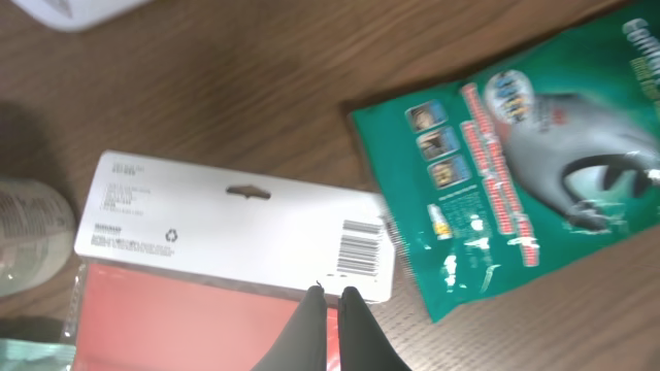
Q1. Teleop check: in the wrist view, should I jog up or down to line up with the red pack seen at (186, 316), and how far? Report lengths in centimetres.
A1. down: 8.6

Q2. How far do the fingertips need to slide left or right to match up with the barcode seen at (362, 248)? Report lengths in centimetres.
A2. right: 1.8

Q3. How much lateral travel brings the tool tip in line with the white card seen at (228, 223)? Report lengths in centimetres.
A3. left: 6.8

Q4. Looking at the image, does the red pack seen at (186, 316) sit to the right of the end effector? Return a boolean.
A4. false

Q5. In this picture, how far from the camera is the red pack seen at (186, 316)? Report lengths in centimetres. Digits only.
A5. 20.0

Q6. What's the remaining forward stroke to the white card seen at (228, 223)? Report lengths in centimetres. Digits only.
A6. 11.2

